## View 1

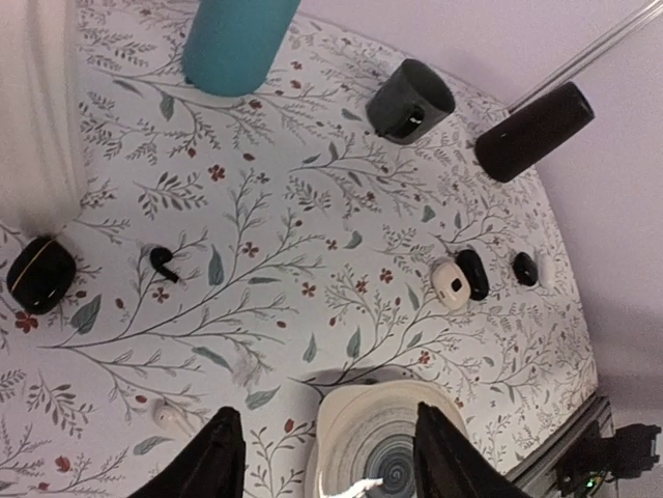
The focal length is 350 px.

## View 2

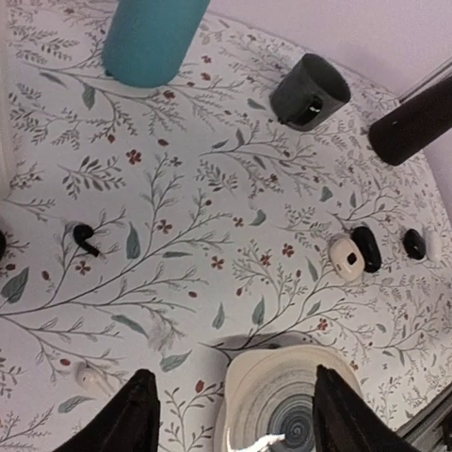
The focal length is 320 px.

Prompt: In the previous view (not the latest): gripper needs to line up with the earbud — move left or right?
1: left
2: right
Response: 1

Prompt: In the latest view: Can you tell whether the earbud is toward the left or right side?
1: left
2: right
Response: 1

